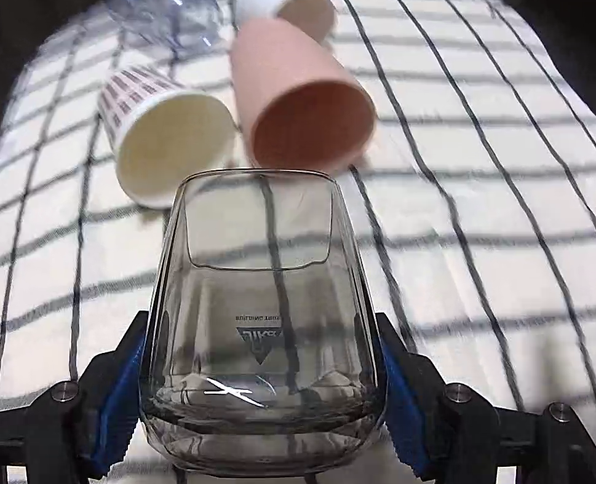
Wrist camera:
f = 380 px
Which one's nearer, point 369,2 or the paper cup at 167,138? Reply in plain English.
It looks like the paper cup at 167,138 is nearer.
Which is at a greater distance from the camera, point 532,353 or the checked cloth at 481,236? Reply in plain English.
The checked cloth at 481,236 is the farther one.
